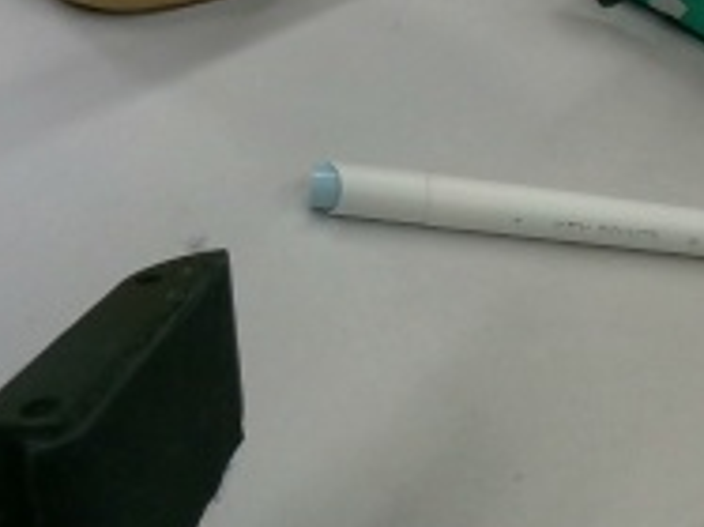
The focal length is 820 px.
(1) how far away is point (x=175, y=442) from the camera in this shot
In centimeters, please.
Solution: 8.4 cm
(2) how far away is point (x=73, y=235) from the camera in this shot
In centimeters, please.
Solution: 18.8 cm
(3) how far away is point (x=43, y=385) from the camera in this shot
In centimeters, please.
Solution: 7.2 cm
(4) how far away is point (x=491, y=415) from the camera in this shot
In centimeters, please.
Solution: 17.0 cm
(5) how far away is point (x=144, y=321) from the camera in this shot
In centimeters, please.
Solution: 8.3 cm
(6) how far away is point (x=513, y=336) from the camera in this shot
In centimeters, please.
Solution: 18.3 cm
